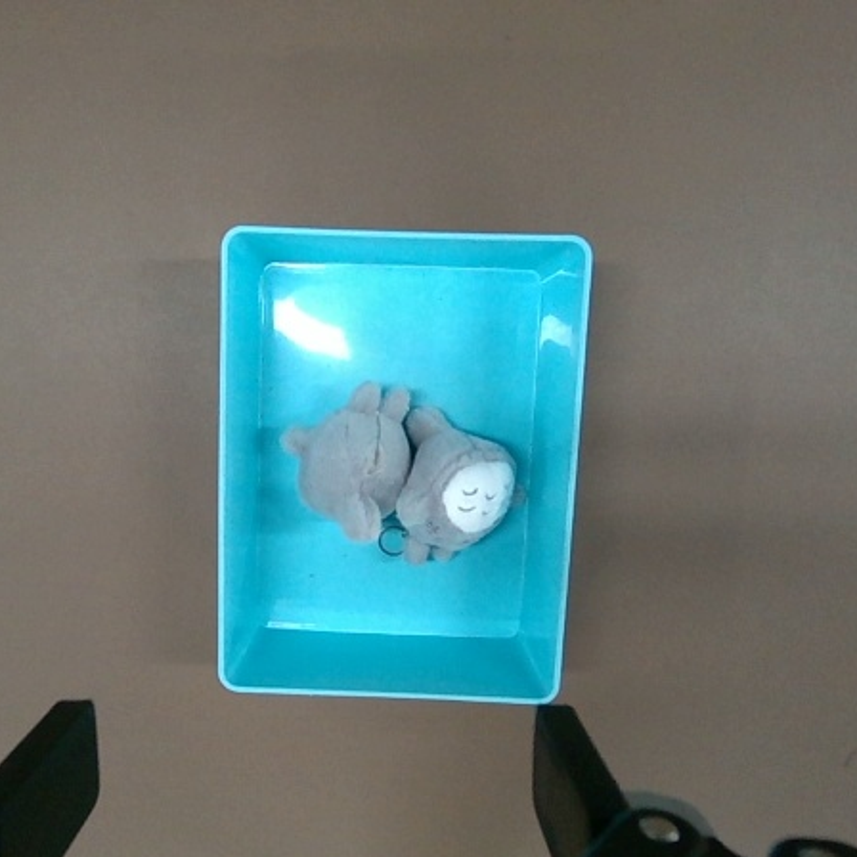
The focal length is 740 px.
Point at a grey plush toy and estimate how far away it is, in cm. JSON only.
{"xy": [358, 454], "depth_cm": 53.0}
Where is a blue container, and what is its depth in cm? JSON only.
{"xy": [463, 320], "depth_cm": 58.6}
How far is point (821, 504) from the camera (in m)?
0.598
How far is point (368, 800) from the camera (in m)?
0.644
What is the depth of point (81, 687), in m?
0.635
